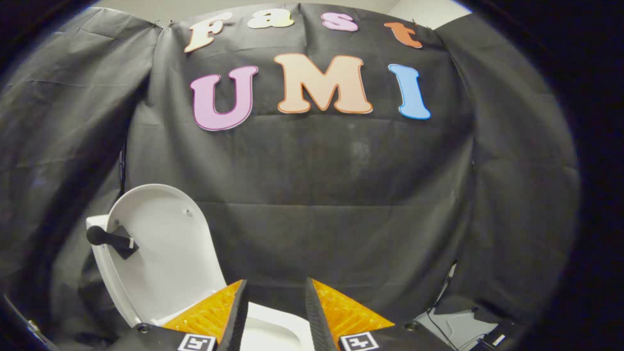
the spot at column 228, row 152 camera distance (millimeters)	713
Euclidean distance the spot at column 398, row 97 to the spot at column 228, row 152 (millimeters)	698
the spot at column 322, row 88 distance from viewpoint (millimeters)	696
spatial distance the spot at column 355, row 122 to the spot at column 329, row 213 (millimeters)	387
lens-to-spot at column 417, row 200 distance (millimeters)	747
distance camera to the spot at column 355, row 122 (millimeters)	715
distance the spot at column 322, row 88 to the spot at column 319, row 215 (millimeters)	527
